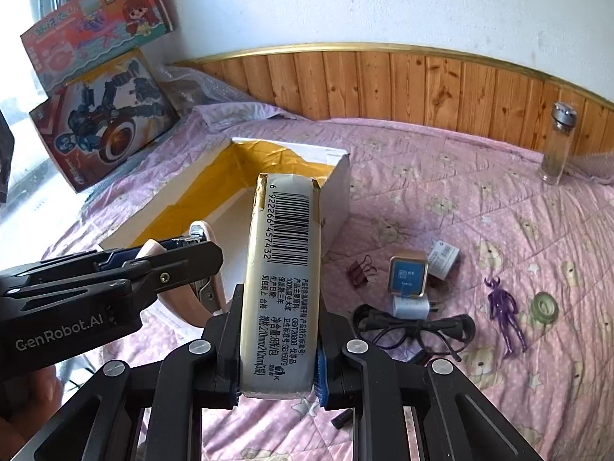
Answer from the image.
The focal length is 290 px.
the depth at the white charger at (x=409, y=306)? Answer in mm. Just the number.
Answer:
296
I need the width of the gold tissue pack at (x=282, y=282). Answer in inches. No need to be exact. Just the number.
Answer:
1
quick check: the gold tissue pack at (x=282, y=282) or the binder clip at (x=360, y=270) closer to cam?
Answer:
gold tissue pack
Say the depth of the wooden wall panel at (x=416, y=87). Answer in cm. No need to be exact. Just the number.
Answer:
60
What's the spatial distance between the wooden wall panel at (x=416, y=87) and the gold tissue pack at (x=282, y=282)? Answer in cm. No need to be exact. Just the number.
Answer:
71
